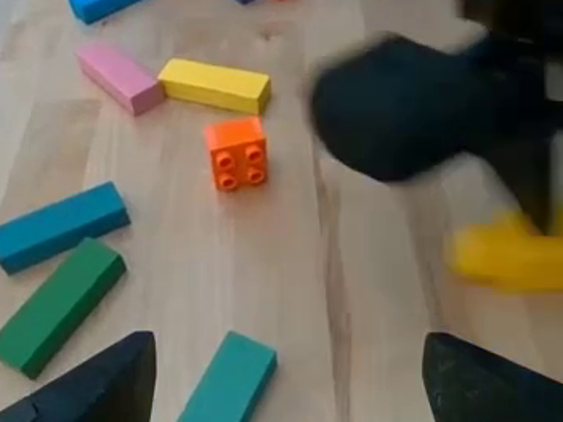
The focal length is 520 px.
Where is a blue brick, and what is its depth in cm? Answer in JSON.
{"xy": [87, 214], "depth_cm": 28.2}
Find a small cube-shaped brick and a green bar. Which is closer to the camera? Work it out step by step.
Small cube-shaped brick: at (238, 142), depth ≈ 28.0 cm
Green bar: at (28, 342), depth ≈ 24.2 cm
Compare the depths: 24.2 < 28.0
Closer to the camera: green bar
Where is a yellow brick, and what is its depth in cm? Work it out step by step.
Position in the image: (198, 82)
Edges: (159, 76), (268, 95)
Size in the image = √((268 − 159)² + (95 − 76)²) = 111 px
True size ≈ 7.5 cm
Depth = focal length × true size ÷ size in the image = 520 × 7.5 ÷ 111 = 35.1 cm
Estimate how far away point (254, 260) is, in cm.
27.4
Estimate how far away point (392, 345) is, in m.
0.241
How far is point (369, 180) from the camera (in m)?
0.298
